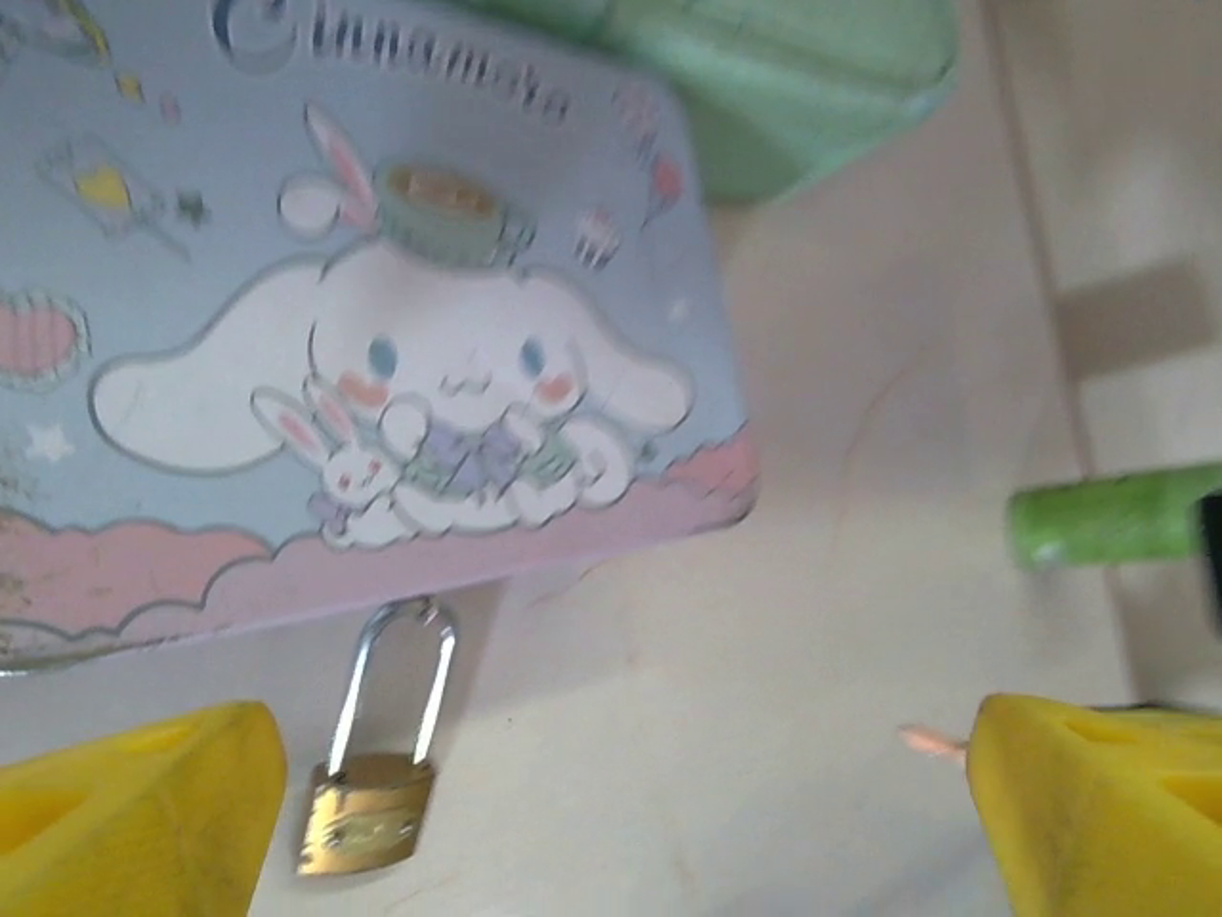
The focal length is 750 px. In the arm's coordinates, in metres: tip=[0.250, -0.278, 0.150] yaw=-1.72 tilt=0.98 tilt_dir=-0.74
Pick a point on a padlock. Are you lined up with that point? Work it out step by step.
Padlock: pixel (371, 797)
Going straight down, the gripper lands at: (301, 707)
Gap right in the picture ≈ 0.012 m
Gap up in the picture ≈ -0.019 m
Picture right, in the arm's axes = (cos(yaw), sin(yaw)) = (cos(-1.72), sin(-1.72)) = (-0.149, -0.989)
Picture up, in the arm's axes = (-sin(yaw), cos(yaw)) = (0.989, -0.149)
Move = gap right × picture right + gap up × picture up = 0.012 × (-0.149, -0.989) + (-0.019) × (0.989, -0.149) = (-0.021, -0.009) m
New position = tip + move = (0.250, -0.278) + (-0.021, -0.009) = (0.229, -0.287) m
Distance to move = √((-0.021)² + (-0.009)²) = 0.023 m
Lined up (within 0.02 m)? 0.023 ≥ 0.02, so no
